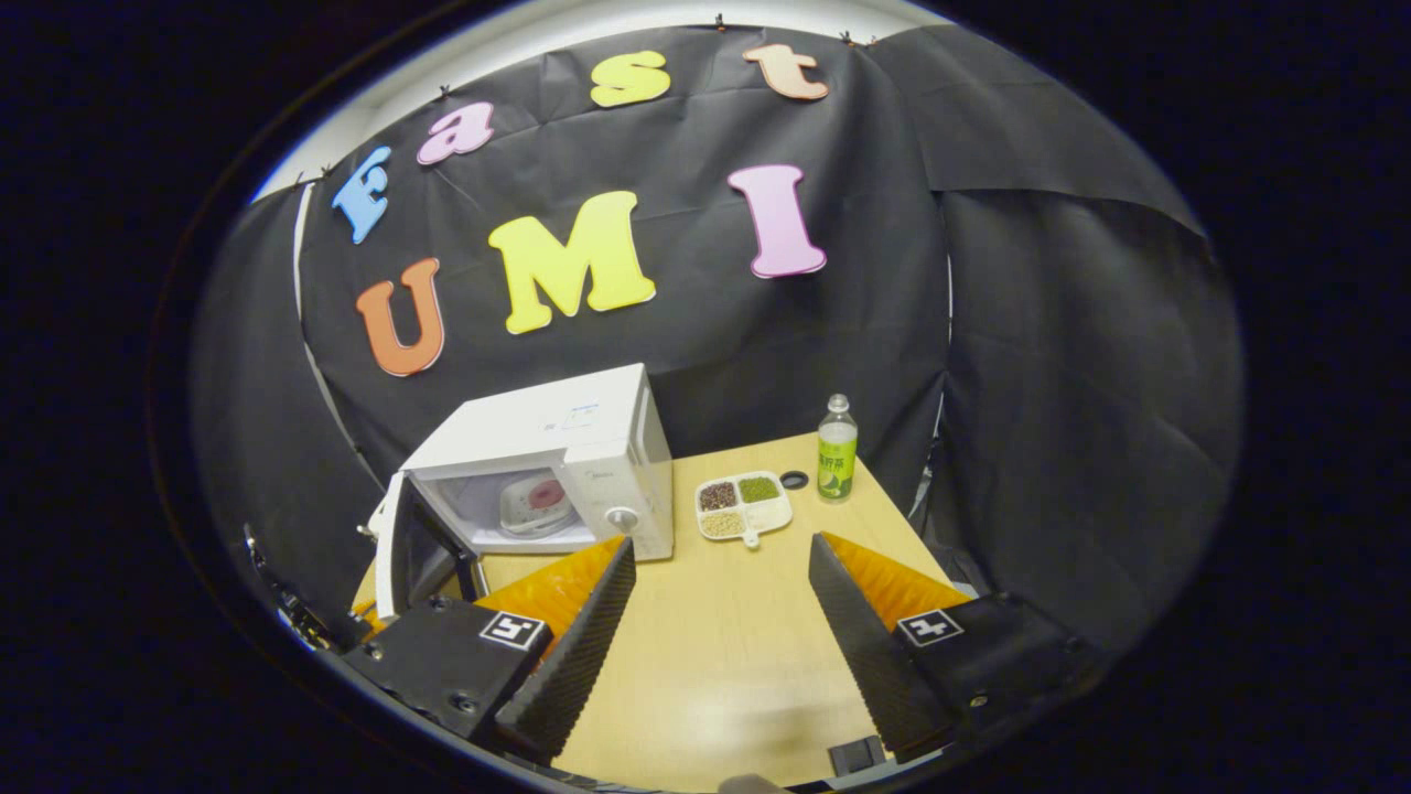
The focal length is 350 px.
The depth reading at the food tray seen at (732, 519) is 21.9 inches.
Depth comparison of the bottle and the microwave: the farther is the microwave.
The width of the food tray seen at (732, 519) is 6.4 inches.
